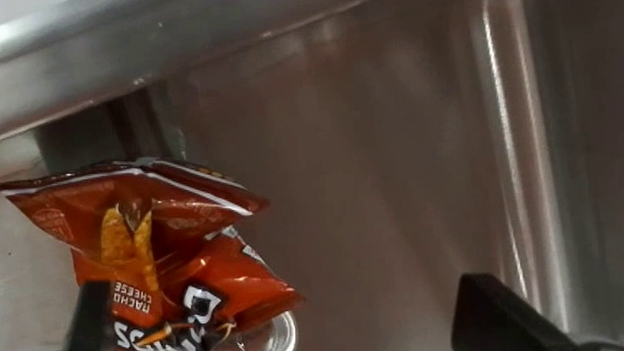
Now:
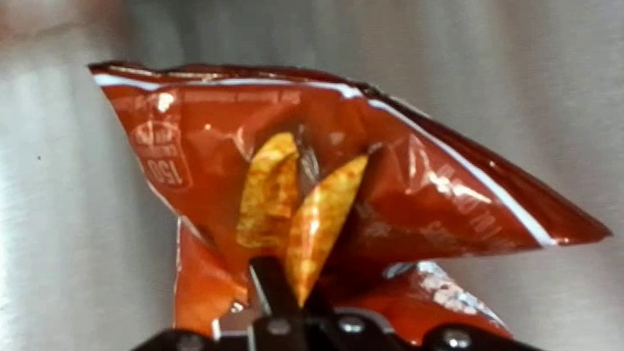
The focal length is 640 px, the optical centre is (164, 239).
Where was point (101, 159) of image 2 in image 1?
[48, 249]
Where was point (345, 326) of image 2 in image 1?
on the gripper
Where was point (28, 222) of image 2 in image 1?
[5, 293]
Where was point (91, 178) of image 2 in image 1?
[43, 262]
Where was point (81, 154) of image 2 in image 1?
[35, 248]
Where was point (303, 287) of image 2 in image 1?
moved
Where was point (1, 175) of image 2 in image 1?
out of view
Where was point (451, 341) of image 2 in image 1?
on the gripper
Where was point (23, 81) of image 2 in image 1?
out of view
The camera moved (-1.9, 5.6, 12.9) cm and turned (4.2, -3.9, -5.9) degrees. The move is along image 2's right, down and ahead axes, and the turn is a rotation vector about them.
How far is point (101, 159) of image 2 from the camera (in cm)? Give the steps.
Same point in image 1: (48, 249)
Lens distortion: small
With the camera's turn undone = (48, 249) rotated by (-4.2, 3.9, 5.9) degrees = (89, 286)
Shift in y = 286 - 159 = 127 px
Pixels from centre = 286 - 239 = 47 px
Depth = (focal length × move down - pixels from centre × move ahead) / shift = (640 × 5.6 - 47 × 12.9) / 127 = (3584 - 606.3) / 127 = 2977.7 / 127 = 23.4 cm
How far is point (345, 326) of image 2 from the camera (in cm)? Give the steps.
Same point in image 1: it moves with the camera, so can't triangulate
Depth by eye ≈ 12.7 cm
